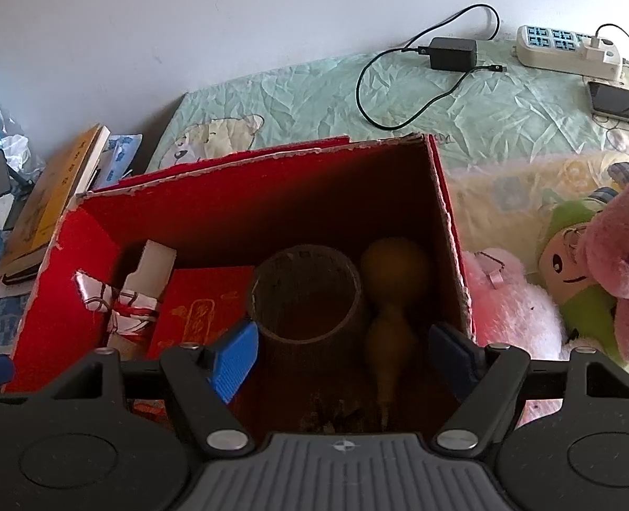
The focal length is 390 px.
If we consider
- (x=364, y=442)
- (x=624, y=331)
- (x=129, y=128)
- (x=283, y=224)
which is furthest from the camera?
(x=129, y=128)

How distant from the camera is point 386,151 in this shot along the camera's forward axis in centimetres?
23.7

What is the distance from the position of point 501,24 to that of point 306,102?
0.346 m

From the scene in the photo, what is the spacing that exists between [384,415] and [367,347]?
0.050m

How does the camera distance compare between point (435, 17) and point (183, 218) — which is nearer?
point (183, 218)

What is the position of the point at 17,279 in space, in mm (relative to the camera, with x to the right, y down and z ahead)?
(-444, 44, 460)

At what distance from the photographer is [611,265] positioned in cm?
16.6

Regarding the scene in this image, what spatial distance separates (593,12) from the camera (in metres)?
0.438

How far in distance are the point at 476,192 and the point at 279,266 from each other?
201 millimetres

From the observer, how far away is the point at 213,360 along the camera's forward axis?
97 mm

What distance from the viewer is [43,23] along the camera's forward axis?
479 mm

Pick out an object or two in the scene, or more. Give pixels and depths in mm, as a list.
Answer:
- bedspread [449, 109]: 431 mm

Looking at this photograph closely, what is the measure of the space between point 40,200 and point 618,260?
687mm

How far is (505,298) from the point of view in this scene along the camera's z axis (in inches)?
8.30

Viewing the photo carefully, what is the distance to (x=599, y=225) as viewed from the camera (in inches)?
7.08

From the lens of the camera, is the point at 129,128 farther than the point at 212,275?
Yes

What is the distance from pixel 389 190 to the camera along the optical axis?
26.3 cm

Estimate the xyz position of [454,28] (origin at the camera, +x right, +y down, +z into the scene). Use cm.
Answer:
(21.6, -35.5, 51.4)
